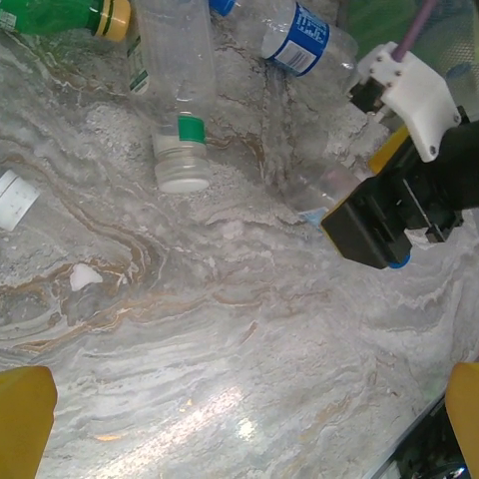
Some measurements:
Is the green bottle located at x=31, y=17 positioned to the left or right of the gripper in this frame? Left.
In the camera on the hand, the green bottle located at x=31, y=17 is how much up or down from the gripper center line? 9.3cm up.
